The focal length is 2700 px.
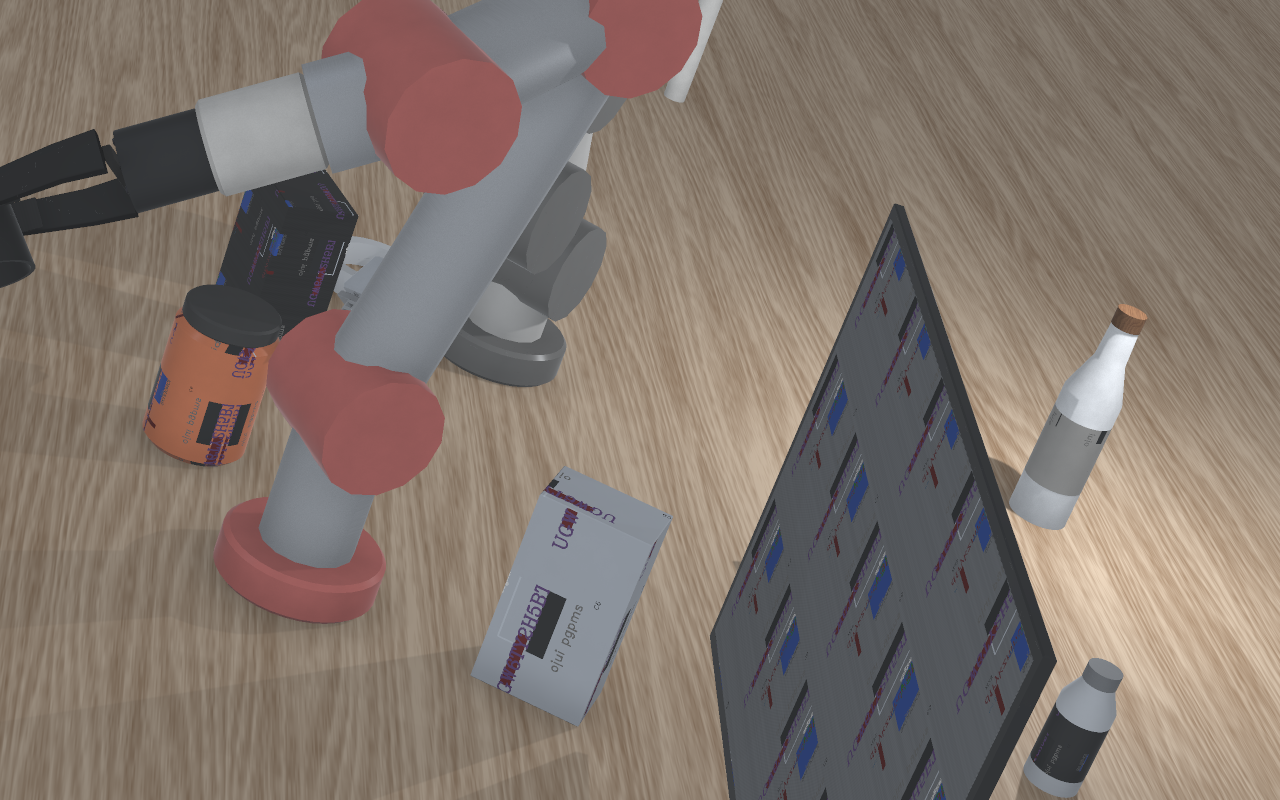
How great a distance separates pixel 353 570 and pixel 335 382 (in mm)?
166

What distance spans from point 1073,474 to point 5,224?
1223 millimetres

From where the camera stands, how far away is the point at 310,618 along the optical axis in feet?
6.612

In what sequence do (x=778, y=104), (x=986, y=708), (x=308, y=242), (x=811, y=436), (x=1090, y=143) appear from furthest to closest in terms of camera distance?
(x=1090, y=143), (x=778, y=104), (x=308, y=242), (x=811, y=436), (x=986, y=708)

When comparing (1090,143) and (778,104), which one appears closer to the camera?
(778,104)

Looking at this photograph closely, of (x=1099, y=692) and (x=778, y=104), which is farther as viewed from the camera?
(x=778, y=104)

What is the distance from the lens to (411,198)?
2.824 meters

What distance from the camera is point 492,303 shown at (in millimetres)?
2497

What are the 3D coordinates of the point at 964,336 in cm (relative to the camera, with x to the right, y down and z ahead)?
(36.5, -7.1, 303.4)

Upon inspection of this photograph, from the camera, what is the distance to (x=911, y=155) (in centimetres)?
355.6

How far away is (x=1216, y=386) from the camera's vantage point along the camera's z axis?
10.432 feet

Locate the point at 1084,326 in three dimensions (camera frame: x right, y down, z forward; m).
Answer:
(0.528, -0.087, 3.203)

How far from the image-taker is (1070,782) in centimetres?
218.1

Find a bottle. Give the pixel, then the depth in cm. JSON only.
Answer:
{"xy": [1075, 730], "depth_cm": 216.0}

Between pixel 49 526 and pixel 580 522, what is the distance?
1.314 feet

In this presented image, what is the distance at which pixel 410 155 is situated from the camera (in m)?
1.741

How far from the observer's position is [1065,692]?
2.170 meters

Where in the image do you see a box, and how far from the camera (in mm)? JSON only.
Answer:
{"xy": [570, 595], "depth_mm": 1989}

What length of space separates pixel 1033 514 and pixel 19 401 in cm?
101.1
